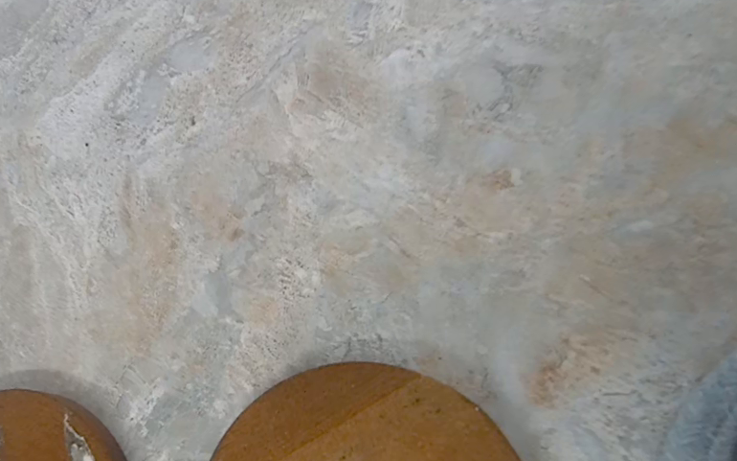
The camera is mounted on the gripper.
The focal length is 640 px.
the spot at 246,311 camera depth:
22.9 centimetres.
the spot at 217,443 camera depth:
21.6 centimetres.
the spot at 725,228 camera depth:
20.9 centimetres.
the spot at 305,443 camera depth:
19.9 centimetres.
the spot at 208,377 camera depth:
22.4 centimetres.
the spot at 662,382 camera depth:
19.8 centimetres.
